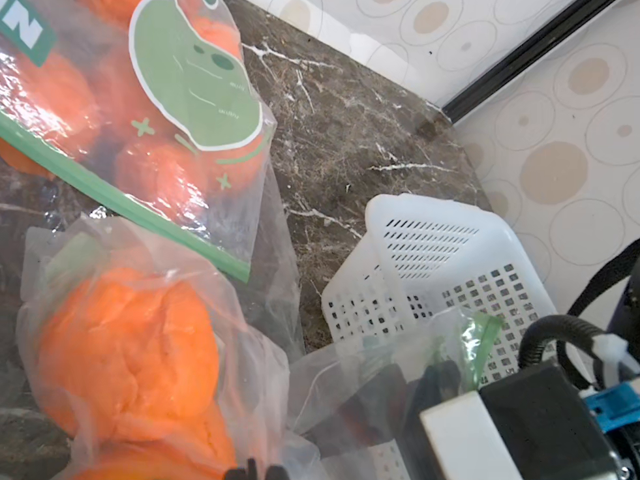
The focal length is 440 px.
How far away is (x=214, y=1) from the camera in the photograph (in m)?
0.364

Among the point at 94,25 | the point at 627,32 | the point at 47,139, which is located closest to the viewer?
the point at 47,139

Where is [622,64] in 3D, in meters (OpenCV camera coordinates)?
(0.480, -0.267, 0.796)

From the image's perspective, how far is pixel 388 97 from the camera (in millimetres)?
761

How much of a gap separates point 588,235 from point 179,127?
2.447 ft

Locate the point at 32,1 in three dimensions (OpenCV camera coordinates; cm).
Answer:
(-14.8, -11.5, 20.6)

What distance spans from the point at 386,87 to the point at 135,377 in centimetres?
72.2

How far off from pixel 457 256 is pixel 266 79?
29.0 cm

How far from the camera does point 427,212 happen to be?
0.410m

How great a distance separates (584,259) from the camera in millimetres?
798

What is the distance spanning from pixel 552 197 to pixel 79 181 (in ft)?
2.686

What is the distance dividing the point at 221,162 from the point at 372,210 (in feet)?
0.430

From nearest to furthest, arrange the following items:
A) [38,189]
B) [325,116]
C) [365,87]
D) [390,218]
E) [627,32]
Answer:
[38,189] < [390,218] < [325,116] < [365,87] < [627,32]

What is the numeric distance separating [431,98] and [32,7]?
2.799ft

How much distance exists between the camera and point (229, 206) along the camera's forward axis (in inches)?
11.50

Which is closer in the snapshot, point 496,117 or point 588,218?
point 588,218

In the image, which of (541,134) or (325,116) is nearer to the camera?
(325,116)

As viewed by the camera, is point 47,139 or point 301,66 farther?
point 301,66

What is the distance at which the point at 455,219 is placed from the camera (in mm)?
447

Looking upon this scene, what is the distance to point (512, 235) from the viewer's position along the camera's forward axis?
0.484 metres

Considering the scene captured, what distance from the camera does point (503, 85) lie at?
922 mm

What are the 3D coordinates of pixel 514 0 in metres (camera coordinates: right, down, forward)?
(0.319, -0.377, 0.800)

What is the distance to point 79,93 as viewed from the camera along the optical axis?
0.745 ft
